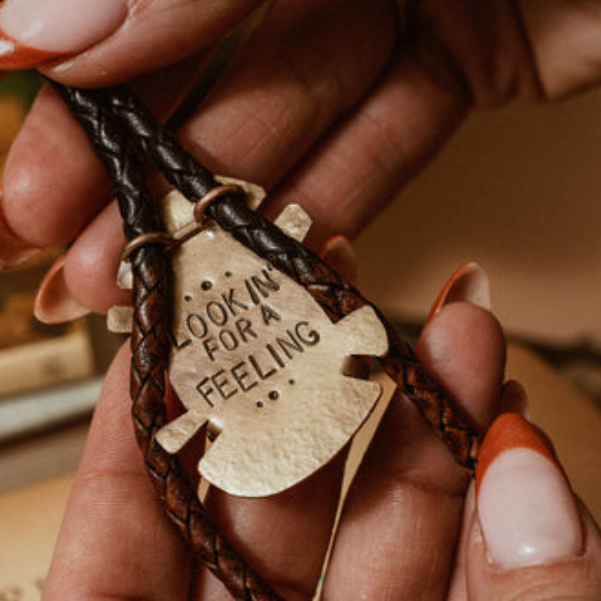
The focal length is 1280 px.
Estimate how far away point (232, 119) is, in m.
0.206
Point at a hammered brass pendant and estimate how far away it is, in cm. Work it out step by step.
Pixel: (260, 360)
Edges: (176, 192), (307, 474)
Apparent size = √((307 - 176)² + (474 - 192)²) = 311 px
Real size ≈ 4.2 cm
Distance from the camera = focal length · real size / apparent size = 1280 · 4.2 / 311 = 17.3 cm
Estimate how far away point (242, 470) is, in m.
0.165
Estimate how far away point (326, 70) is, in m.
0.217
